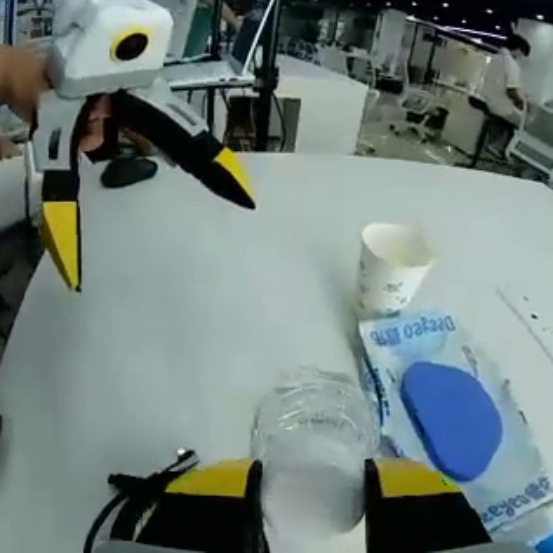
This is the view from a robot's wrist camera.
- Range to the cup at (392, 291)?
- That's 33.0 centimeters.
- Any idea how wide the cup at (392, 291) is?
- That'd be about 6.3 centimeters.
